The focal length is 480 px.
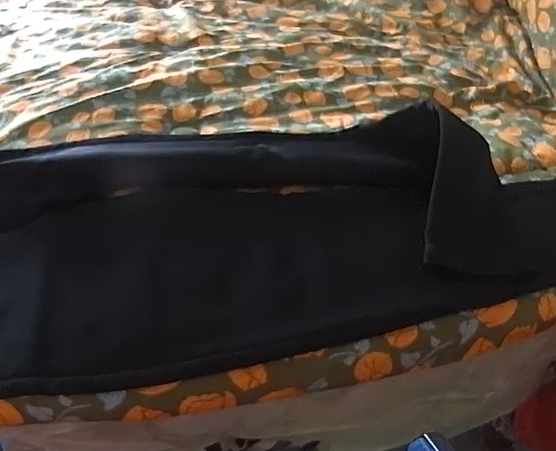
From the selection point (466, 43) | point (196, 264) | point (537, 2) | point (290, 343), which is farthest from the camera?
point (466, 43)

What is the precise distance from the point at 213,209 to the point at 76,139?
0.267 m

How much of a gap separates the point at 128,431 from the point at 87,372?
0.300 ft

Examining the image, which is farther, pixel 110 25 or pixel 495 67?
pixel 110 25

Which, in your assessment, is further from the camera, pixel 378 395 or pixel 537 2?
pixel 537 2

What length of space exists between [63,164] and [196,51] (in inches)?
19.02

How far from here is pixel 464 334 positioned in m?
0.408

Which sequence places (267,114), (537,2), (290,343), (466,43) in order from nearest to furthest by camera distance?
(290,343), (267,114), (537,2), (466,43)

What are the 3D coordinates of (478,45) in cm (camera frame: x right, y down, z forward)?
(45.2, -40.7, 95.4)

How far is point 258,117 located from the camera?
0.668 m

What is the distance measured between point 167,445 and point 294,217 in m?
0.260

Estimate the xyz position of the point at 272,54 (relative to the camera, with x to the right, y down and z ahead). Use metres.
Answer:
(-0.002, -0.313, 0.840)

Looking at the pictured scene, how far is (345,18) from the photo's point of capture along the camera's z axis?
1047 millimetres

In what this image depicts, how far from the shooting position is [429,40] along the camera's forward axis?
931 millimetres

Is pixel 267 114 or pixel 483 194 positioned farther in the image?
pixel 267 114

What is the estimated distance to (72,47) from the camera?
0.911 meters

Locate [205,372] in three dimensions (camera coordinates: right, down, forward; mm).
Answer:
(-54, 112, 352)

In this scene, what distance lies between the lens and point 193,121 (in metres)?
0.657

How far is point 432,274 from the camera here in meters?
0.422

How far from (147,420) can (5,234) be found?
244 mm

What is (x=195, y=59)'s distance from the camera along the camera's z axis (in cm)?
80.1

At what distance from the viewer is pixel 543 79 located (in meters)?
0.830

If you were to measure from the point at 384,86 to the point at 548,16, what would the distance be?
451 millimetres
